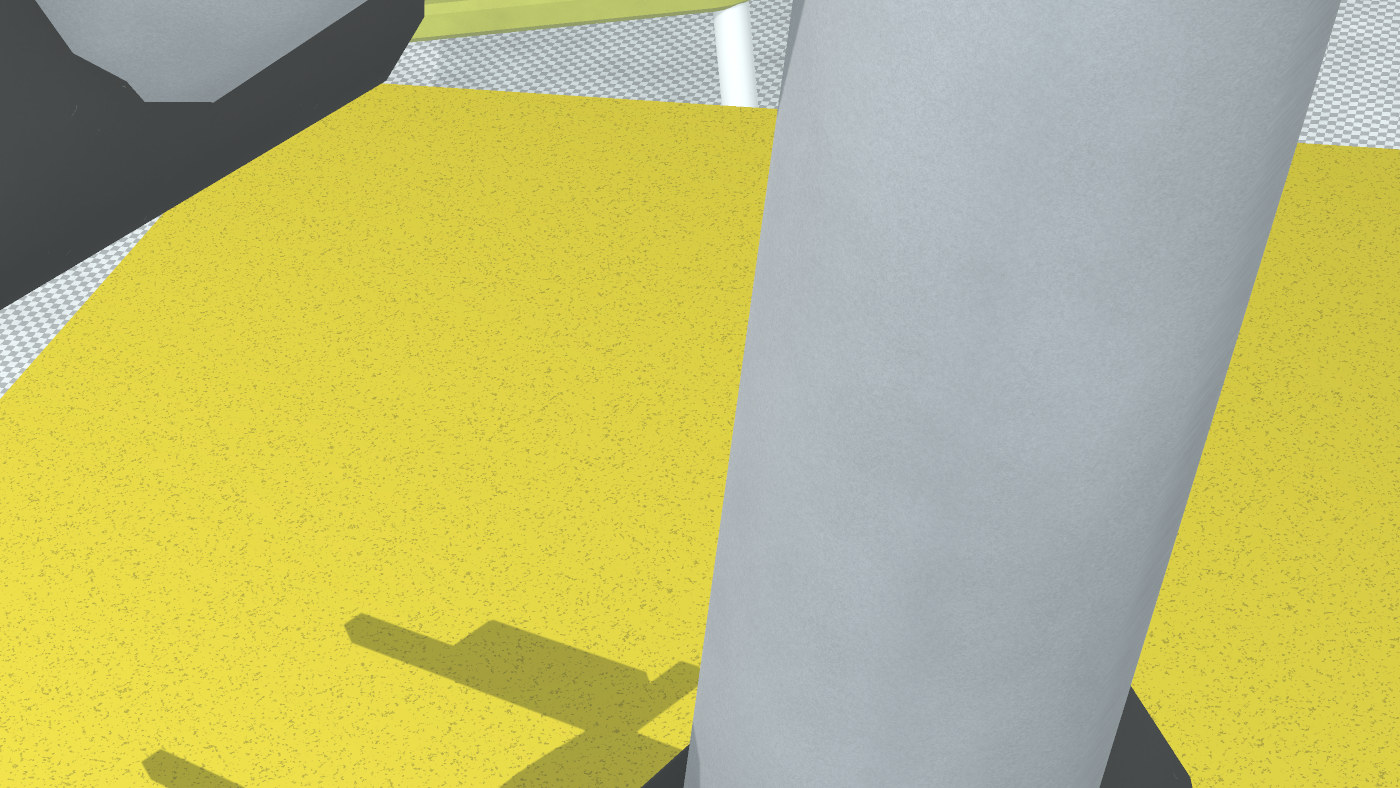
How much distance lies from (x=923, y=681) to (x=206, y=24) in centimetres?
15.5

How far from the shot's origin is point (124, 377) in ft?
3.31

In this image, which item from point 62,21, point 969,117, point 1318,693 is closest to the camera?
point 969,117

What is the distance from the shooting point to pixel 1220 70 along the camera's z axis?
0.35m

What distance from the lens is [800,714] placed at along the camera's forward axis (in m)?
0.44

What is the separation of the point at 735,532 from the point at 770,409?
0.04 metres

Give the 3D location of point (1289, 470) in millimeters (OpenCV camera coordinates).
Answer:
(198, 26, 895)

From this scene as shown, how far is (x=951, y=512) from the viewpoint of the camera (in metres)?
0.40

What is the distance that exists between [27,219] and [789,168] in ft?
0.44

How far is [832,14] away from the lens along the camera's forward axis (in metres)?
0.36

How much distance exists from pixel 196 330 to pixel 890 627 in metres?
0.66

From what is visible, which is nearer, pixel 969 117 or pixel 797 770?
pixel 969 117

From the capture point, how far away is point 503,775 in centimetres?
80.6

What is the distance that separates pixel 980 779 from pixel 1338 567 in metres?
0.44

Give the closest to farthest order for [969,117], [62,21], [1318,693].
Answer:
[969,117], [62,21], [1318,693]

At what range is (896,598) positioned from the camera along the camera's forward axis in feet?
1.36

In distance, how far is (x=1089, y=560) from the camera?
411 millimetres

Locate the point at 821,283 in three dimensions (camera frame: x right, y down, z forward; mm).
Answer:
(18, -16, 387)

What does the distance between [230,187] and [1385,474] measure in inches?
19.72

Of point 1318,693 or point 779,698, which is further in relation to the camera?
point 1318,693

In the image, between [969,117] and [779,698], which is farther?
[779,698]

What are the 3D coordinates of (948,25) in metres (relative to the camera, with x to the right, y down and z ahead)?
(0.032, -0.048, 0.345)

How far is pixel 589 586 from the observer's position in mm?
878
